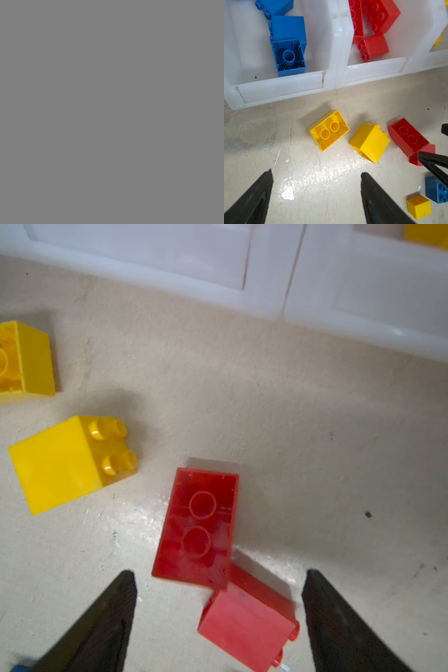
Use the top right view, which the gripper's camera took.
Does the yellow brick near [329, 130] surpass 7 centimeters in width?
no
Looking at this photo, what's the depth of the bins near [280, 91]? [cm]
The camera sees the bins near [280, 91] at a depth of 13.9 centimeters.
